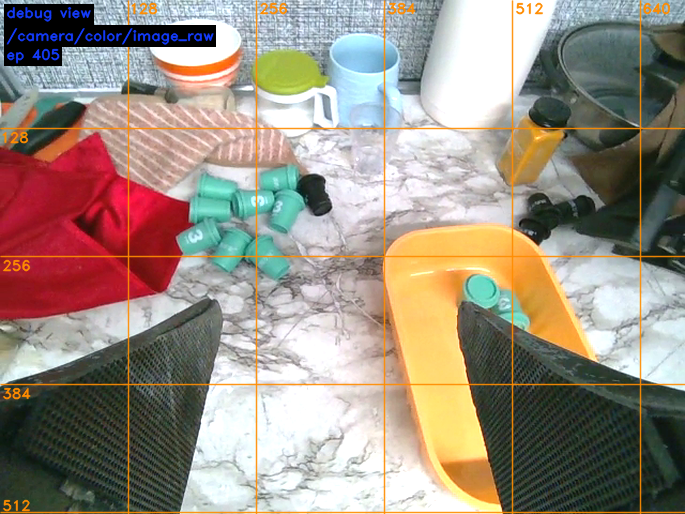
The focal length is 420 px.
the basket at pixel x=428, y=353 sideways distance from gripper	4 in to the right
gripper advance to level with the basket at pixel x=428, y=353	4 in
